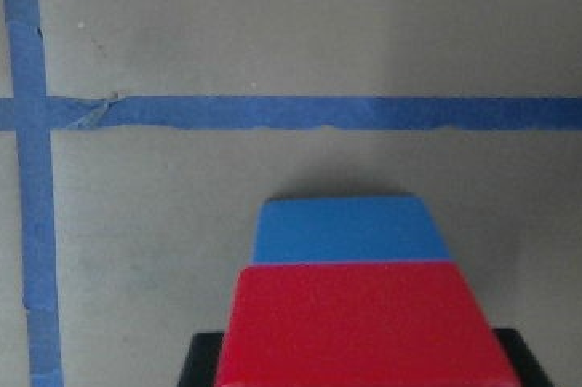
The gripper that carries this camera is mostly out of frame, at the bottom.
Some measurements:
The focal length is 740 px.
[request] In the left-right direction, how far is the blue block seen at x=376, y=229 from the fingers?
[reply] 0.8 cm to the right.
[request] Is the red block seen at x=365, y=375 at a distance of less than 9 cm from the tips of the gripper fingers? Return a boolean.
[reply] true
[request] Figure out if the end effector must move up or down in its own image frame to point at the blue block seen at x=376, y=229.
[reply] That's a move up.
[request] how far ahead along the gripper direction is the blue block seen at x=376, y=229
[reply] 3.7 cm along the approach axis.
